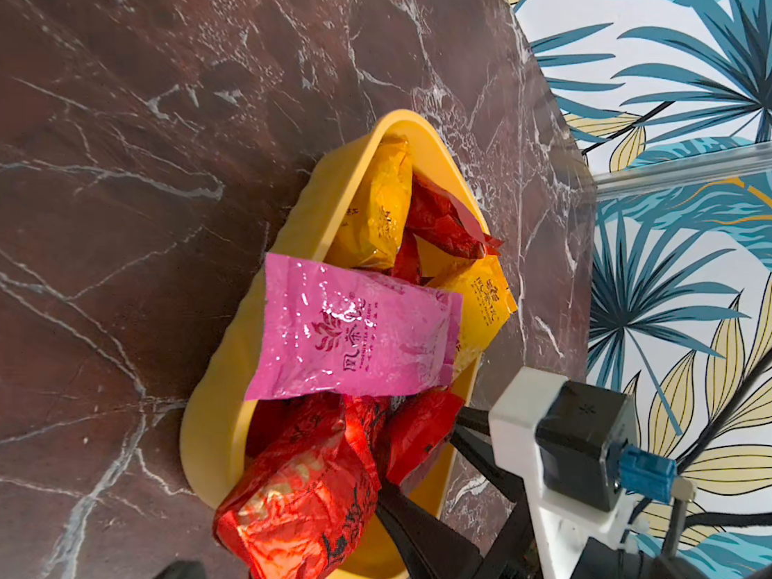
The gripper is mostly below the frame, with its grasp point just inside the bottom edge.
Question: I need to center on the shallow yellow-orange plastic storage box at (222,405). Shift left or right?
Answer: Left.

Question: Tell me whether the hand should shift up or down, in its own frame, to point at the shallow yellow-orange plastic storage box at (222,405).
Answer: Down.

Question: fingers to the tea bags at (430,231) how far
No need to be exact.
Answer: ~23 centimeters.

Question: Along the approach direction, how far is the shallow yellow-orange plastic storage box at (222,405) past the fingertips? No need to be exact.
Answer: ~10 centimeters.

